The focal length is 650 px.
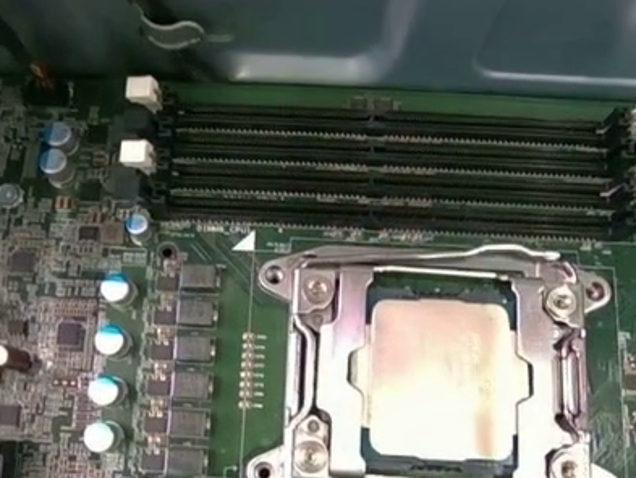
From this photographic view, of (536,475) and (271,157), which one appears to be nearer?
(536,475)

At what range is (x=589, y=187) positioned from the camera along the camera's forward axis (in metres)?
0.198

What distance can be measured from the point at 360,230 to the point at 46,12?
0.350 feet

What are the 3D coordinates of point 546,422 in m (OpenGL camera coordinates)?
(0.062, -0.050, -0.174)

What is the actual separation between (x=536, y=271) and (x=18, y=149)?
160 millimetres

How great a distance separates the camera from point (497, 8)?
177 mm

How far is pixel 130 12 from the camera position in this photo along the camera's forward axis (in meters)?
0.178

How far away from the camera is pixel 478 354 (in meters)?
0.177

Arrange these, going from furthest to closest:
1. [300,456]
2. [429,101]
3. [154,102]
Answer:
[429,101] → [154,102] → [300,456]

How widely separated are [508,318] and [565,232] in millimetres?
33

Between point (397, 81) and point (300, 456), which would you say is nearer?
point (300, 456)

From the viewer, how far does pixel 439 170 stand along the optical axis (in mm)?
202

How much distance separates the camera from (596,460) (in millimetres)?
178

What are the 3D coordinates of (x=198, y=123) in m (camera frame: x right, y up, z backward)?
(-0.037, 0.035, -0.198)

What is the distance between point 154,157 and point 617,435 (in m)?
0.152

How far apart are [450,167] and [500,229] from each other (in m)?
0.024

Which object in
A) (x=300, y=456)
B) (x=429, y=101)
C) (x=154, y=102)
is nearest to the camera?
(x=300, y=456)

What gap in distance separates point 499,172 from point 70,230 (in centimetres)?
13.1

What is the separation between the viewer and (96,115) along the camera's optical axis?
20.1cm

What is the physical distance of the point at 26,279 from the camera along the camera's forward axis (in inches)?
7.21

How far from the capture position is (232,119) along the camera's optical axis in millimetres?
198

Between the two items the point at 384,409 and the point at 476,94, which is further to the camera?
the point at 476,94

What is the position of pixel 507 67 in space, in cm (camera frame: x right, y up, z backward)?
(5.6, 5.1, -20.2)
